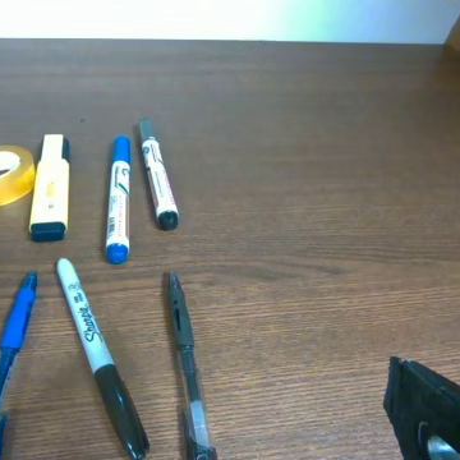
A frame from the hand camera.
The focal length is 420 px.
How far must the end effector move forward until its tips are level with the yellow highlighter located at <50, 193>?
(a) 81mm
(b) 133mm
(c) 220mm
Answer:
c
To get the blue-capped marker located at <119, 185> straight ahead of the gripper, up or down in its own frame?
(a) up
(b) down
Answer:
b
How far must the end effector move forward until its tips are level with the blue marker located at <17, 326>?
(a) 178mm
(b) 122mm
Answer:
b
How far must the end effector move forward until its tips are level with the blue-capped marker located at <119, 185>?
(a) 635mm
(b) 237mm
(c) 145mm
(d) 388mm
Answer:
b
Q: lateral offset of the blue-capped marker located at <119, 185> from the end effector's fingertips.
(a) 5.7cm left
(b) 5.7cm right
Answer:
a
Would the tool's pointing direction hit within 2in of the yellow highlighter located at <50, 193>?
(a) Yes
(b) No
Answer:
b
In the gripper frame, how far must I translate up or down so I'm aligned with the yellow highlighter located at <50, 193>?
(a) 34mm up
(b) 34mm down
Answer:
b
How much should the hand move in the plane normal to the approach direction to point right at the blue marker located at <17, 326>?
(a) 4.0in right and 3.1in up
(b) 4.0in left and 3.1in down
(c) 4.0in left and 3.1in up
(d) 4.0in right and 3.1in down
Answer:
b
